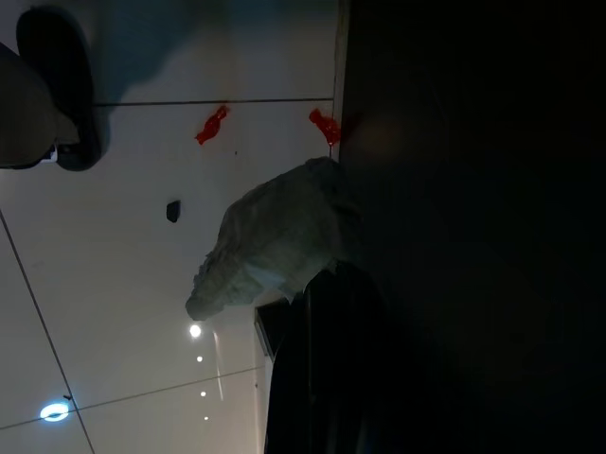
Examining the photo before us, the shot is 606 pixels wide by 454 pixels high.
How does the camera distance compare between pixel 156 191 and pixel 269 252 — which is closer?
pixel 269 252

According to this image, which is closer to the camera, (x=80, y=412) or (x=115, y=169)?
(x=115, y=169)

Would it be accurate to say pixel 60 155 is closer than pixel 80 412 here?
Yes

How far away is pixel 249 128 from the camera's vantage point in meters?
0.597

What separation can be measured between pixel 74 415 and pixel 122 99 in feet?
2.095

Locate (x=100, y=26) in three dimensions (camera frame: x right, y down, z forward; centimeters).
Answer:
(-25.7, -25.0, 48.7)

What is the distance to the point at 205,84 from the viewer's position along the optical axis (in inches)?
21.79

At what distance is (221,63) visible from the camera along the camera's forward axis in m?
0.550

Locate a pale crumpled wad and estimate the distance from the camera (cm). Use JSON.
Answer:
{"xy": [270, 241], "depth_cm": 14.0}

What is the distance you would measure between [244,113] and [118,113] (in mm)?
177

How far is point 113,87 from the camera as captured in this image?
0.521 m

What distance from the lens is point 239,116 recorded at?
0.586m

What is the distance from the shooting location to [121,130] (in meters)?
0.544

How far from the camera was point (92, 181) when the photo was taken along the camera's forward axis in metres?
0.561

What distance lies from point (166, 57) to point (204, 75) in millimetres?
55

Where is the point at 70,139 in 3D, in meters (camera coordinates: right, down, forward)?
(-0.314, -0.114, 0.518)

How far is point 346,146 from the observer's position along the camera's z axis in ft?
2.105

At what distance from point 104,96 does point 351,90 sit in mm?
357
